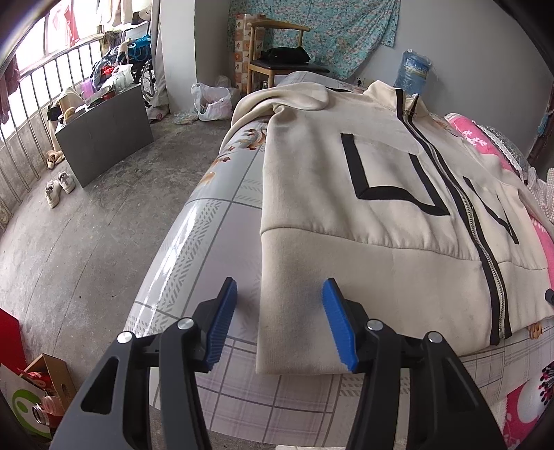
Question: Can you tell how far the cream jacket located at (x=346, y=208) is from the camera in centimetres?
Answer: About 16 cm.

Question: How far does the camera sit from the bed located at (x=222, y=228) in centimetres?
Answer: The camera is 15 cm from the bed located at (x=222, y=228).

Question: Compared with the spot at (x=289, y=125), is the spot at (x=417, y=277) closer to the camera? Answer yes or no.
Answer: Yes

